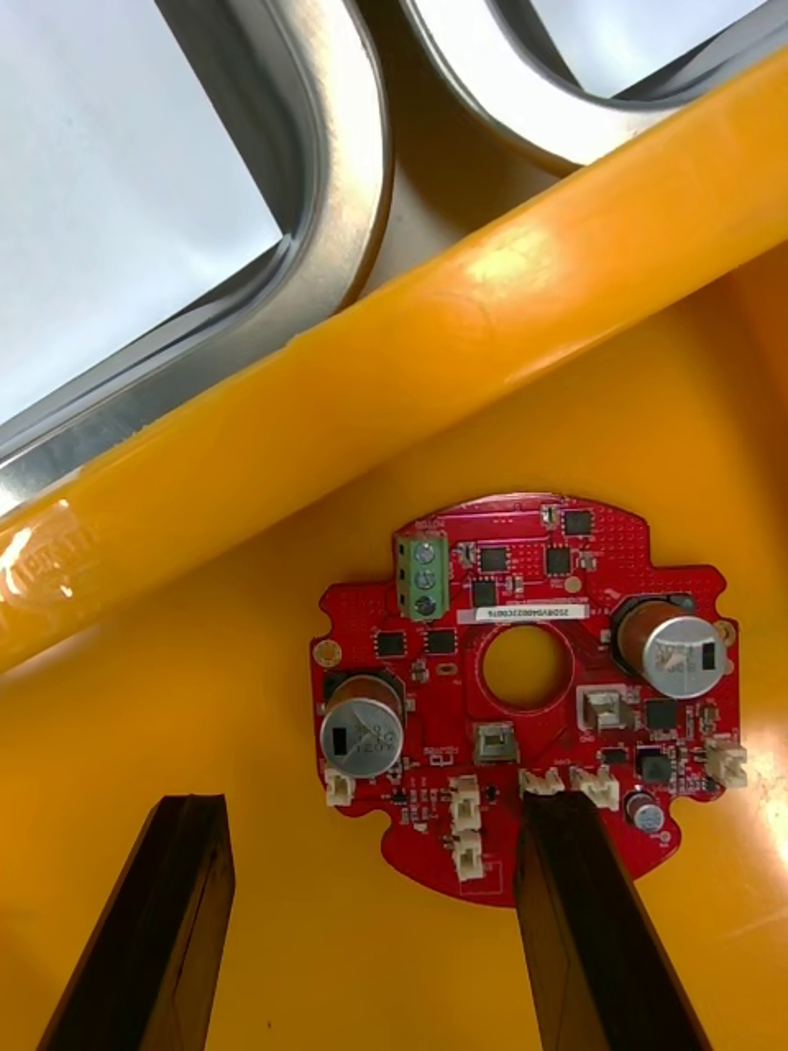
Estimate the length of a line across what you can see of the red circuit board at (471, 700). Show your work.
Physical size ≈ 9.1 cm
Edge pixels: (314, 700), (737, 700)
Apparent size = 737 - 314 = 423 px
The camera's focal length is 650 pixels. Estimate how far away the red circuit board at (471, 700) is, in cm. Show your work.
Depth = focal length · physical size / apparent size = 650 · 9.1 / 423 = 14.0 cm
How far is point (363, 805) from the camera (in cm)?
14.1
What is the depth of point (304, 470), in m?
0.071
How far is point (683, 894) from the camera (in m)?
0.160
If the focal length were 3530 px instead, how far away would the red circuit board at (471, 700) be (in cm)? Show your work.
Depth = focal length · physical size / apparent size = 3530 · 9.1 / 423 = 75.9 cm
